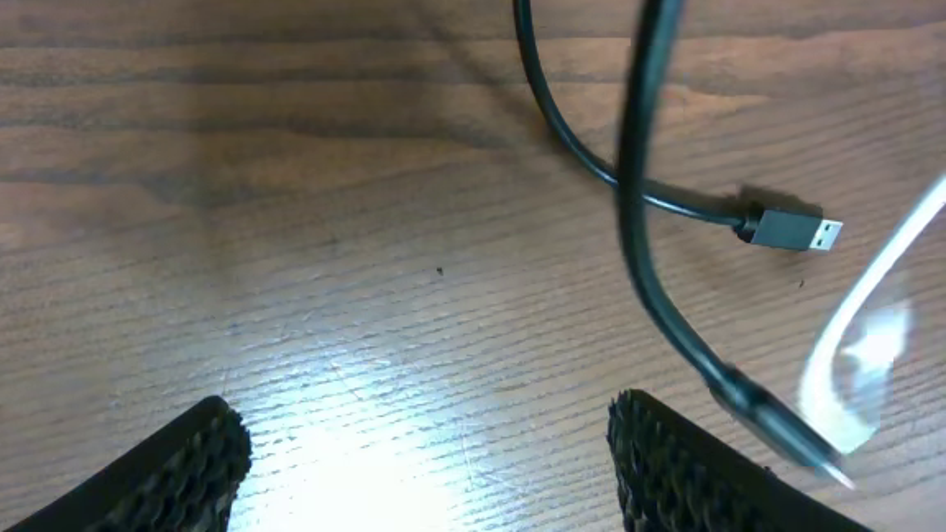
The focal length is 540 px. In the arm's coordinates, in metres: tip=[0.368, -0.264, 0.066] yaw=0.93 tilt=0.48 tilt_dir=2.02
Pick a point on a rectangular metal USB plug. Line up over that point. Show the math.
Rectangular metal USB plug: pixel (790, 230)
Where the gripper would land: (366, 338)
Gap right in the picture ≈ 0.151 m
Gap up in the picture ≈ 0.034 m
Picture right, in the arm's axes = (cos(yaw), sin(yaw)) = (cos(0.93), sin(0.93)) = (0.598, 0.802)
Picture up, in the arm's axes = (-sin(yaw), cos(yaw)) = (-0.802, 0.598)
Move = gap right × picture right + gap up × picture up = 0.151 × (0.598, 0.802) + 0.034 × (-0.802, 0.598) = (0.063, 0.141) m
Goal = tip + move = (0.368, -0.264) + (0.063, 0.141) = (0.431, -0.123) m
Length of the move = √(0.063² + 0.141²) = 0.154 m
Lined up already (within 0.02 m)? 0.154 ≥ 0.02, so no
